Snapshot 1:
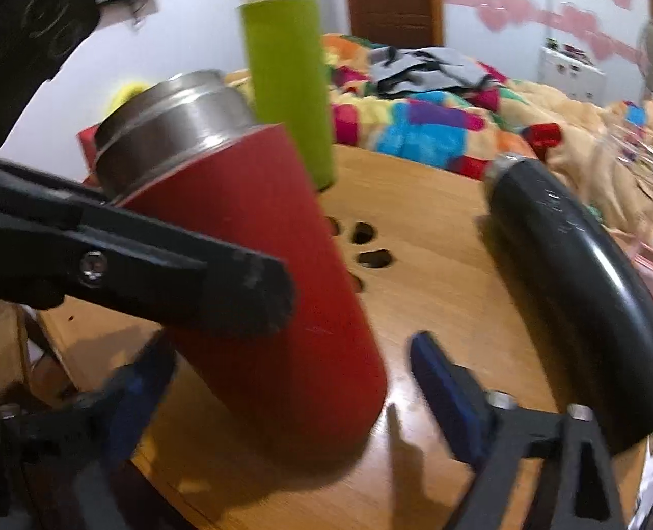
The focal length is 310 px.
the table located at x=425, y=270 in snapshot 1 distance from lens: 7.9 inches
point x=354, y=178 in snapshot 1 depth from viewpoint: 11.2 inches
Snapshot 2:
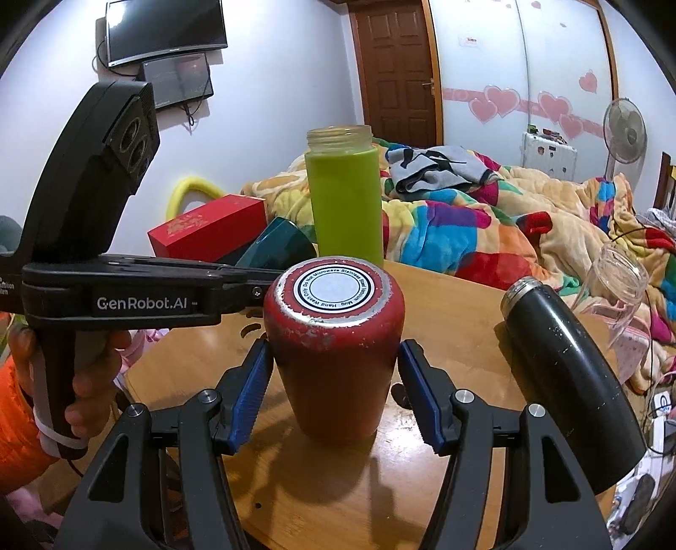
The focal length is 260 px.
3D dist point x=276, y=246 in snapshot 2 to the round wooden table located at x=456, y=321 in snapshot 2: 8.4 inches
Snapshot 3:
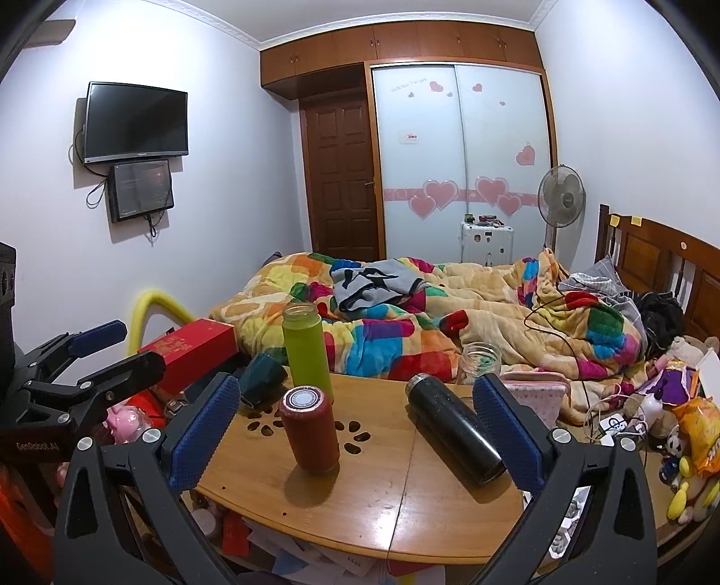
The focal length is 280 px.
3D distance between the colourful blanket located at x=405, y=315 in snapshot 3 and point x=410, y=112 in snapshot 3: 76.2 inches
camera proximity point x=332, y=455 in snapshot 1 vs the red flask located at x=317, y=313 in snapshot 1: The red flask located at x=317, y=313 in snapshot 1
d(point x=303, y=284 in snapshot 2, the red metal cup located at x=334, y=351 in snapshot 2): 1.3 inches
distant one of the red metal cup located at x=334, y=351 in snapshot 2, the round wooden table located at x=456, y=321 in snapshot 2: The round wooden table
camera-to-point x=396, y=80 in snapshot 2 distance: 80.9 inches
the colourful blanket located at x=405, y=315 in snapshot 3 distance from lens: 33.8 inches
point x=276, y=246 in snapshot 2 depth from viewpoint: 11.4 inches
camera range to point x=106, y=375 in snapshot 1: 5.7 inches
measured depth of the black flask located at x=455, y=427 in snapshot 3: 12.9 inches
